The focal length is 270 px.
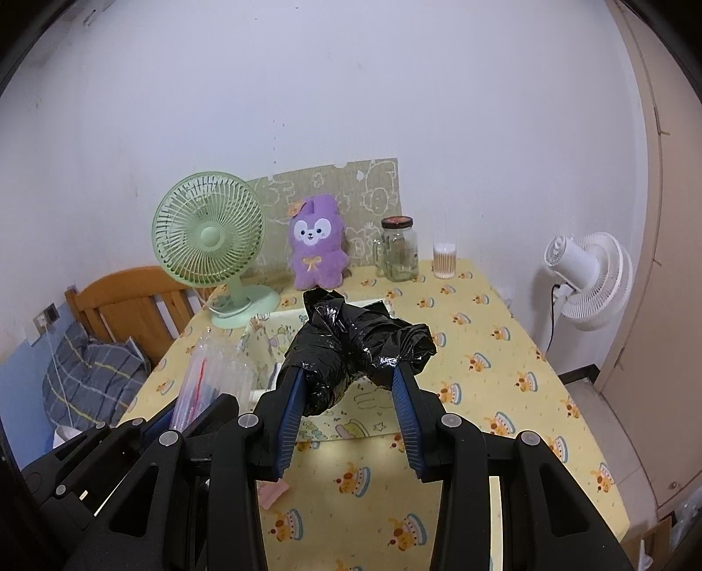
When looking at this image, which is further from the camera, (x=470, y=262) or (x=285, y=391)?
(x=470, y=262)

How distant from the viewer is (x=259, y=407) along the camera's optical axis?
0.279 feet

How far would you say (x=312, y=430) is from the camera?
0.269 metres

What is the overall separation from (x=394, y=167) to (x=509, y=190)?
1.086 ft

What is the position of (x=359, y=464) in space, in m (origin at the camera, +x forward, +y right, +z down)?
(0.256, 0.011, 0.177)

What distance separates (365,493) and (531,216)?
792 mm

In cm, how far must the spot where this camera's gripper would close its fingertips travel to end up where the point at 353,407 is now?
13.9

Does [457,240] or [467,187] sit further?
[457,240]

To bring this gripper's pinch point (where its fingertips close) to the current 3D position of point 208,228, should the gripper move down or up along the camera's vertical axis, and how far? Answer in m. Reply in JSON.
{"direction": "up", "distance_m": 0.157}

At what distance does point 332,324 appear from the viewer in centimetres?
13.2

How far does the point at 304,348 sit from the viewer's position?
4.82 inches

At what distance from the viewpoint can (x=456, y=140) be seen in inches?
21.77

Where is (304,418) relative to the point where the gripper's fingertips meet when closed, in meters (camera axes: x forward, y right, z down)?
(0.129, -0.047, 0.084)

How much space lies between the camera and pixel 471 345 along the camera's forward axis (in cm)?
39.1

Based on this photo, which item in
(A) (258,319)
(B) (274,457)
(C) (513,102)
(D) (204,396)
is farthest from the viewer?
(C) (513,102)

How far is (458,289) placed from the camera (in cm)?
54.9

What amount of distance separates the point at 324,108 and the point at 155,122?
51.5cm

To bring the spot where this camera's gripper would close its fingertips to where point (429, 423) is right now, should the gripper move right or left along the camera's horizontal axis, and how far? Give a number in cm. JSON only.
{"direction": "right", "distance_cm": 2.4}

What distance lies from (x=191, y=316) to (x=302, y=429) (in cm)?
71.5

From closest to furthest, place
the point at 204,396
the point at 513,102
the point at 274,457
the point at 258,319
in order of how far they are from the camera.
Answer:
the point at 274,457
the point at 204,396
the point at 258,319
the point at 513,102

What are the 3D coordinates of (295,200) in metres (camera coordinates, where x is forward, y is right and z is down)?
(0.645, -0.136, -0.254)

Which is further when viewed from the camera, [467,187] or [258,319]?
[467,187]

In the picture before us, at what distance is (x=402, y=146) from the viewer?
571 mm

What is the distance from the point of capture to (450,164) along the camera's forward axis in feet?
1.921

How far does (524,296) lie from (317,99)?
33.07 inches

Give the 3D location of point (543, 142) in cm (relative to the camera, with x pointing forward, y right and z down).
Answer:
(52.0, 55.3, -44.9)
